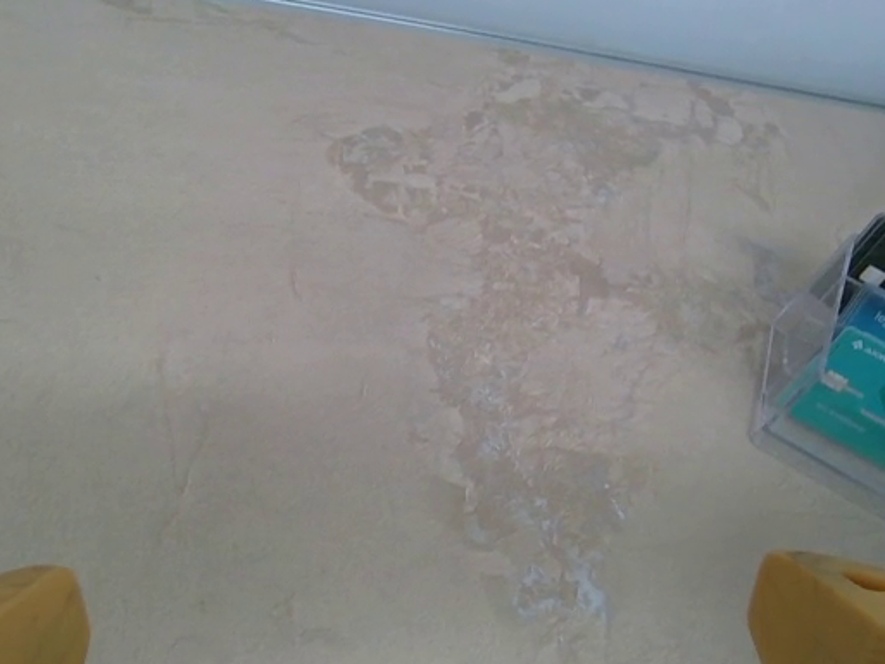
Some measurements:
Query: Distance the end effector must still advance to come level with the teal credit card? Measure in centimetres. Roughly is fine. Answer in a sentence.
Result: That'd be 22 centimetres.
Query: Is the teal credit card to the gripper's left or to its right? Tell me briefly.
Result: Right!
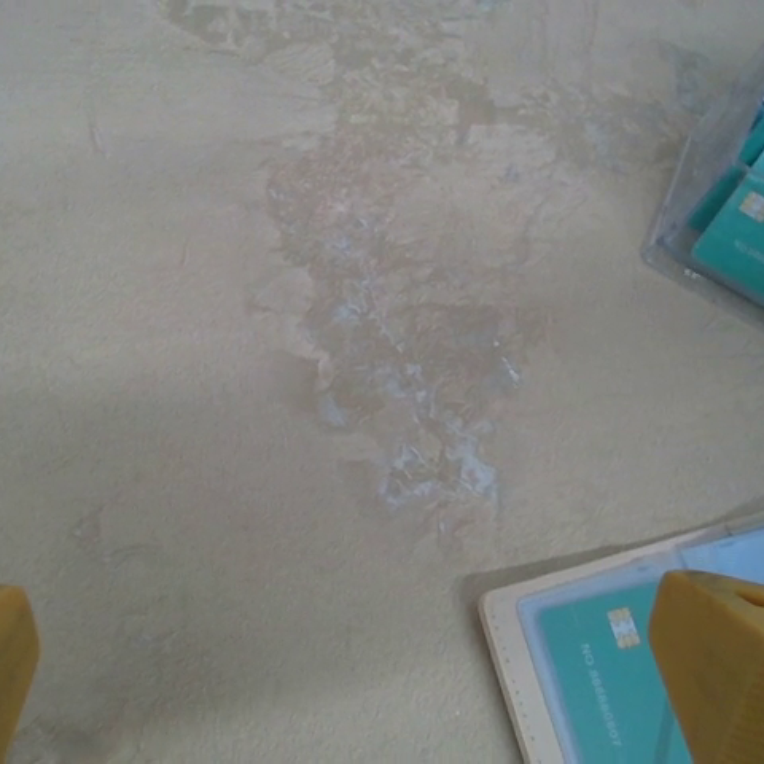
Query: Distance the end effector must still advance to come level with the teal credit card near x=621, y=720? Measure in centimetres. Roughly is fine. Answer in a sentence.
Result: That'd be 5 centimetres.
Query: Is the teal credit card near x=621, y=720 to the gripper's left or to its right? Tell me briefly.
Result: Right!
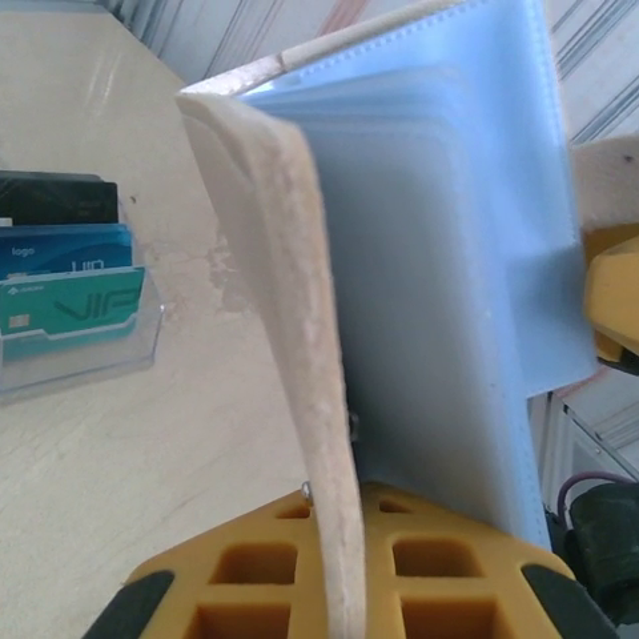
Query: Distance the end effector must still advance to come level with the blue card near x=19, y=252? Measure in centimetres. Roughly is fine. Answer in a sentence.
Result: That'd be 22 centimetres.
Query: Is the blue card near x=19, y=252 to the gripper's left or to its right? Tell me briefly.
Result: Left!
